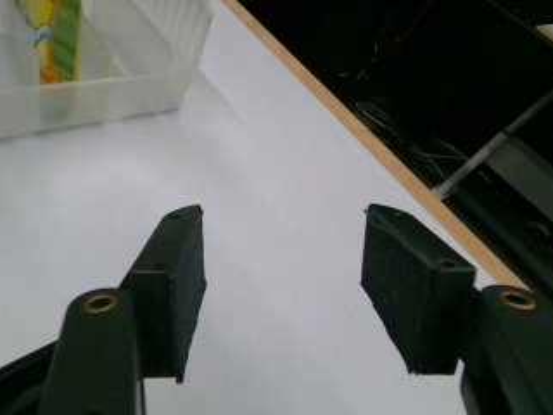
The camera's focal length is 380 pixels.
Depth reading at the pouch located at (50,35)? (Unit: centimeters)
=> 22.9 cm
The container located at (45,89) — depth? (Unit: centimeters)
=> 22.9 cm
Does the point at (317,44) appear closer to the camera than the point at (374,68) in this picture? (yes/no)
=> yes
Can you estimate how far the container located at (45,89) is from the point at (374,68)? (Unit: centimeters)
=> 184.5 cm
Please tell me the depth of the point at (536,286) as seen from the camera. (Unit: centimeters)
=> 159.5 cm
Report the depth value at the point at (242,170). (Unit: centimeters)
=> 33.5 cm
